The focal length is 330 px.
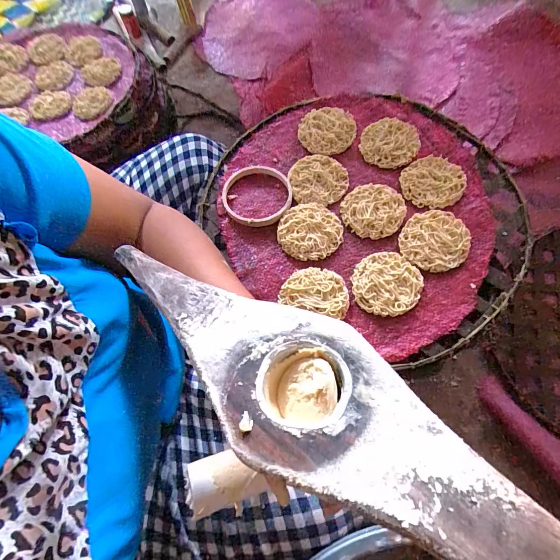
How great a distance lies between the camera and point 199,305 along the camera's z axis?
17.1 centimetres

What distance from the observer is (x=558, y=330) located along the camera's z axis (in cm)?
56.0

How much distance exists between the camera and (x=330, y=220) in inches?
16.13

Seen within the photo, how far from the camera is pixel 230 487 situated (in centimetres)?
22.1

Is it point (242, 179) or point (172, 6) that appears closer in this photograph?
point (242, 179)

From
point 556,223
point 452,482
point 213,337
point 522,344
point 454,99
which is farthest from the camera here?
point 454,99

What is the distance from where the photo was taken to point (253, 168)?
445mm

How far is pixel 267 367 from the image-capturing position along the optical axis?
0.482ft

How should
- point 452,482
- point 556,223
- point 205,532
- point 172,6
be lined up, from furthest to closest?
point 172,6, point 556,223, point 205,532, point 452,482

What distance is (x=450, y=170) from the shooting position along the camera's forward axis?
0.42 metres

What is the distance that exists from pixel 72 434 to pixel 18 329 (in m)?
0.09

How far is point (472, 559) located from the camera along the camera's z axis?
100 mm

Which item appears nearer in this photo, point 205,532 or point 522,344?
point 205,532

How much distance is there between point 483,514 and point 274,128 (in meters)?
0.47

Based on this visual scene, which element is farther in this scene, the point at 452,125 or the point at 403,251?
the point at 452,125

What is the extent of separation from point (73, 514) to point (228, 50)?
1.03 metres

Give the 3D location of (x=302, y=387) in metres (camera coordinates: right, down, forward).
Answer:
(0.010, 0.047, 0.147)

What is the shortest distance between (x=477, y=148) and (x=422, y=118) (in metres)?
0.08

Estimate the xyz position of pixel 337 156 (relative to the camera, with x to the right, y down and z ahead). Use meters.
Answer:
(0.077, -0.166, 0.449)

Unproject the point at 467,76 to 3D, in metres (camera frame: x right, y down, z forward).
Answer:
(0.406, -0.441, 0.724)

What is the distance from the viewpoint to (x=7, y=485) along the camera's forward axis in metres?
0.19

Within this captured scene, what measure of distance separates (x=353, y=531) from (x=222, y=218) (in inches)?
14.55

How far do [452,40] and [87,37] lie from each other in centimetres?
78.2
